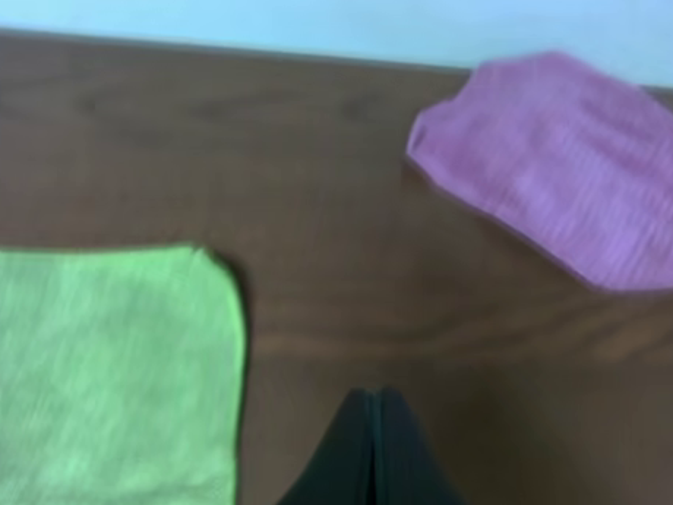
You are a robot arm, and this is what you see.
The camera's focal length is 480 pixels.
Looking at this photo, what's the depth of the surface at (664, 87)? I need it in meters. Approximately 0.549 m
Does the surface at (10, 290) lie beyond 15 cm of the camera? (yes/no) Yes
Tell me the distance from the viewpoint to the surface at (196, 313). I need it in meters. Approximately 0.328 m
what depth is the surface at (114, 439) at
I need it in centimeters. Approximately 27.9 cm
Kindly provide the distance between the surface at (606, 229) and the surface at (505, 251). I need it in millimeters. Approximately 82 mm
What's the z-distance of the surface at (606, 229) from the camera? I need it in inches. Approximately 14.4 in
